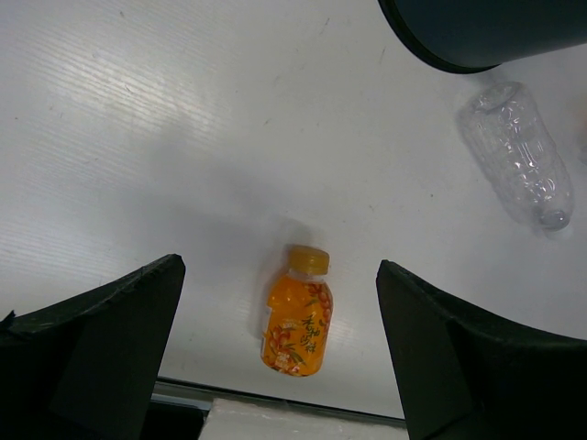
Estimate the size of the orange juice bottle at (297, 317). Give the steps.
True size ≈ 11.9 cm
Edges: (286, 373), (311, 247)
Size in the image = sqrt((311 - 286)^2 + (373 - 247)^2) = 128 px
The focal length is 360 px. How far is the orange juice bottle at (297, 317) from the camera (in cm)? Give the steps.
Distance = focal length * true size / size in the image = 360 * 11.9 / 128 = 33.5 cm
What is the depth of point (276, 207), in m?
0.351
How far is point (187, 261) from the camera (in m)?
0.337
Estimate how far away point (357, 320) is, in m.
0.414
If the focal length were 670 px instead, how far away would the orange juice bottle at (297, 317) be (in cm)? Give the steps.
Distance = focal length * true size / size in the image = 670 * 11.9 / 128 = 62.3 cm
